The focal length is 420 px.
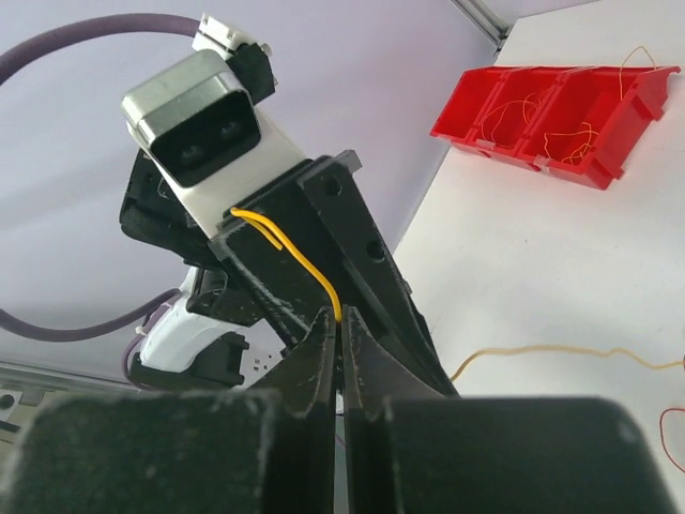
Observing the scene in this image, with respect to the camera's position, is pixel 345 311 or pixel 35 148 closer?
pixel 345 311

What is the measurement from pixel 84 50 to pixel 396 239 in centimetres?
67.9

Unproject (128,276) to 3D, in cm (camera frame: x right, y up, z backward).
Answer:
(-40.6, -2.7, -78.4)

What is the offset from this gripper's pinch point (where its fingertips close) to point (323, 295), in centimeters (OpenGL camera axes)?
(-0.7, 0.4, -3.2)

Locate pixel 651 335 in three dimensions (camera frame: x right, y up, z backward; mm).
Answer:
(358, -85, -482)

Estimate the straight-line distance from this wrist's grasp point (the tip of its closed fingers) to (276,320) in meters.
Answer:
0.048

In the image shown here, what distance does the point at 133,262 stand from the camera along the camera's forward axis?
2.554ft

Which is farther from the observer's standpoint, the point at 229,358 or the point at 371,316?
the point at 229,358

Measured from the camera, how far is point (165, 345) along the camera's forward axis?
16.99 inches

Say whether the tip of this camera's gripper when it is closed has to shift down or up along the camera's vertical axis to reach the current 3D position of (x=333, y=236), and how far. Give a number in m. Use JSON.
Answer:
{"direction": "up", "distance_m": 0.029}

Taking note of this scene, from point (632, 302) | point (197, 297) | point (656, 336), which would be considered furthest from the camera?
point (632, 302)

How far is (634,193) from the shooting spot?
553mm

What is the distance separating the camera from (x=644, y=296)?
501 mm

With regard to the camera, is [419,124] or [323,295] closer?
[323,295]

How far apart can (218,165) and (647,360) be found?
0.522m

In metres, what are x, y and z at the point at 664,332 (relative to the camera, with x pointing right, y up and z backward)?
(0.366, -0.080, -0.472)

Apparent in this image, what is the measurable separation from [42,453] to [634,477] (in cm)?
4.4

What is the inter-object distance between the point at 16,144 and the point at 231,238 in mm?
685

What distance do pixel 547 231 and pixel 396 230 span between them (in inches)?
15.27

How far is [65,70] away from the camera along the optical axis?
644mm

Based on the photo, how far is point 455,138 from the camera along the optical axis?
76.0 cm

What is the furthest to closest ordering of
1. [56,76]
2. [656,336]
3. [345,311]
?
[56,76], [656,336], [345,311]

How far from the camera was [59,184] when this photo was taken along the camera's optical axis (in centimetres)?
68.9

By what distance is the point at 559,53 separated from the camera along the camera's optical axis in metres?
0.741

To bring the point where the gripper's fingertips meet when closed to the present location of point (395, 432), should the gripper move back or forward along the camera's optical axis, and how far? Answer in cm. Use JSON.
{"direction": "back", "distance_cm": 11.7}

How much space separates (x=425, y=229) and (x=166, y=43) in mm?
581

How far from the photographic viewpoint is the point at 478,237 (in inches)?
29.35
